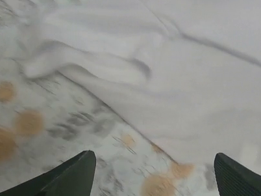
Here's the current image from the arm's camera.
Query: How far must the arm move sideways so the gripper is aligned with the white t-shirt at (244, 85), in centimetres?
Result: 11.1 to the right
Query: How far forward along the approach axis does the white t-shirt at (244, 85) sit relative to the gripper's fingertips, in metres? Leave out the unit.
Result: 0.158
